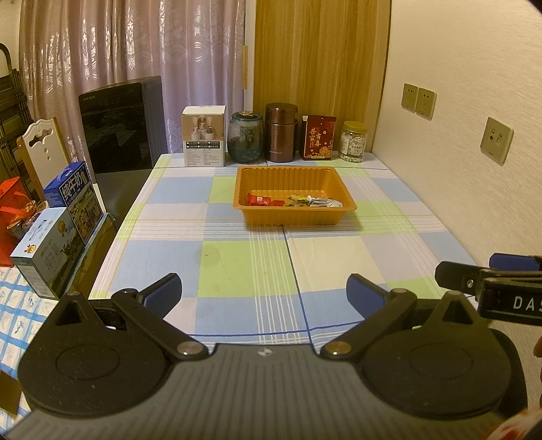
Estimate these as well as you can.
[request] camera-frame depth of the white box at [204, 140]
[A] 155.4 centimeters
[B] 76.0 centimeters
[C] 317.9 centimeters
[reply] [B] 76.0 centimeters
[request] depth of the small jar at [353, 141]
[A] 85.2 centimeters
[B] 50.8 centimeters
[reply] [A] 85.2 centimeters
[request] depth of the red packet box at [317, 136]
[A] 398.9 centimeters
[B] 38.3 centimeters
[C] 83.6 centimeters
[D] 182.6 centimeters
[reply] [C] 83.6 centimeters
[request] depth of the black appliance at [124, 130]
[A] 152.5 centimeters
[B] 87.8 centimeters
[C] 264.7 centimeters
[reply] [B] 87.8 centimeters
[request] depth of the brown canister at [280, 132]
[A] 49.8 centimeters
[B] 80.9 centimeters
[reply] [B] 80.9 centimeters
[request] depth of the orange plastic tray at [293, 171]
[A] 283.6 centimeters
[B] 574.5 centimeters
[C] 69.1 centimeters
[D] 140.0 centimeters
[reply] [C] 69.1 centimeters
